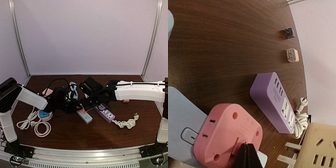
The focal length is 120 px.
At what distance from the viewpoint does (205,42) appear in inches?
4.78

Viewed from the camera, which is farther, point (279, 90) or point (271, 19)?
point (271, 19)

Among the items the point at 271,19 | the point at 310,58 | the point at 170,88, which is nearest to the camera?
the point at 170,88

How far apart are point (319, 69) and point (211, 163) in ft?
2.156

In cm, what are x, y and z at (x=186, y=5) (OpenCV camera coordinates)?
(-7.3, -9.0, 9.9)

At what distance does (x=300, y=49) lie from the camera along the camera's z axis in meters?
0.564

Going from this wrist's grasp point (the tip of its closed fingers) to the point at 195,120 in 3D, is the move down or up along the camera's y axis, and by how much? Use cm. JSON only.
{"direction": "up", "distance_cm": 2.8}

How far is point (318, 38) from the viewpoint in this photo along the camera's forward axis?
546 mm

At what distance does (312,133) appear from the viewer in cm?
8.3

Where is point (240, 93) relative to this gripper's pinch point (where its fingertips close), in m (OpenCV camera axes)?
(-0.012, -0.042, 0.073)

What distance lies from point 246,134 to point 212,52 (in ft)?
0.320

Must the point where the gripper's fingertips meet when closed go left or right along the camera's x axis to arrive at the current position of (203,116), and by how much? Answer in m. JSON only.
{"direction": "left", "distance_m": 0.034}

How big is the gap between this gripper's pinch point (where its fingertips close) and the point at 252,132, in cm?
1.8

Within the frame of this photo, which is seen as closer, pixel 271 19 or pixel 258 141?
pixel 258 141

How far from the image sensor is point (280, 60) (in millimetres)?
300

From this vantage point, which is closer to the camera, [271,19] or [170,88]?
[170,88]

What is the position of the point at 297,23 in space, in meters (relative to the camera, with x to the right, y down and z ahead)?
(0.266, -0.348, 0.592)

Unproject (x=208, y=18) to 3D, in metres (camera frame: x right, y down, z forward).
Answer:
(-0.053, -0.083, 0.125)

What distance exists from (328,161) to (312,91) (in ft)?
2.031

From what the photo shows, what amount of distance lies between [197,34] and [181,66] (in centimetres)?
4.2

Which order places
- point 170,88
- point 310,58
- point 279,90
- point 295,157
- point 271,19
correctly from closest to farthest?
point 170,88
point 279,90
point 271,19
point 295,157
point 310,58

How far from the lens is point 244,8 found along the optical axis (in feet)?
0.617

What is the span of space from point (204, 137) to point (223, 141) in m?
0.014

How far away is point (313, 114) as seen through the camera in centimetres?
62.6

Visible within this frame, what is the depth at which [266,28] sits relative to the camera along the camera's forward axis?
253mm

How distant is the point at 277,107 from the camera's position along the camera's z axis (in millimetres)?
186
